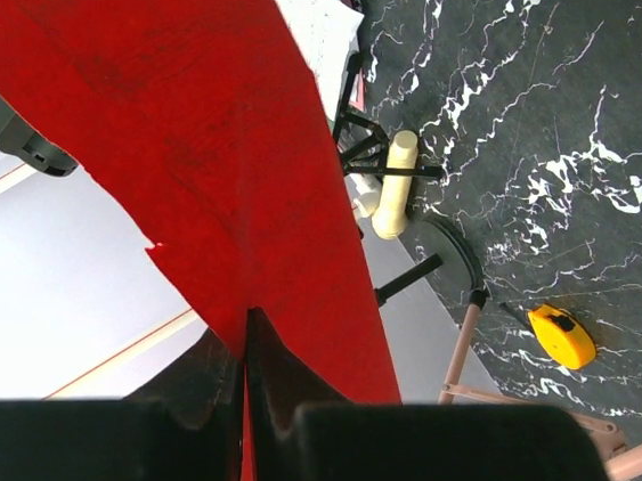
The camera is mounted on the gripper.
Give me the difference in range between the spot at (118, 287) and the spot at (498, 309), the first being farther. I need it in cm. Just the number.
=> 19.2
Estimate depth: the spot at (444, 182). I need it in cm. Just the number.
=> 57.6
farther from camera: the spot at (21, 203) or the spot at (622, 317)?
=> spot at (21, 203)
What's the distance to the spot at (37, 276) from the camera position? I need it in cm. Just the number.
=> 82.3
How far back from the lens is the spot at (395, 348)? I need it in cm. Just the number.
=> 82.8
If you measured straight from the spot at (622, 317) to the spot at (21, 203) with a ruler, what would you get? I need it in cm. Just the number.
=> 89.2
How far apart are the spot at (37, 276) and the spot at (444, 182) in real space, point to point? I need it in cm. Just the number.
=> 70.2
